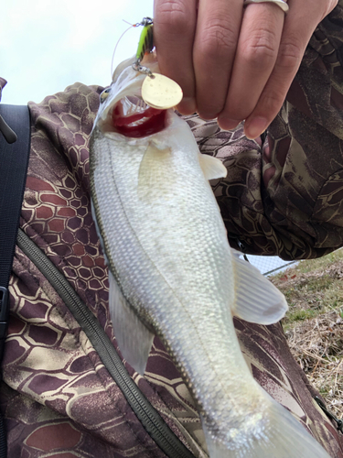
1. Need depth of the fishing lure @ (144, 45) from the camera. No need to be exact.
Approximately 20 centimeters.
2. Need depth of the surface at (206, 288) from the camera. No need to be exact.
Approximately 18 centimeters.
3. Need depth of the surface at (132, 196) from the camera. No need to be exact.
Approximately 20 centimeters.
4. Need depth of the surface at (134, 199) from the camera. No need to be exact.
Approximately 20 centimeters.
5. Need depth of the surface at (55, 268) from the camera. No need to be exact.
Approximately 26 centimeters.
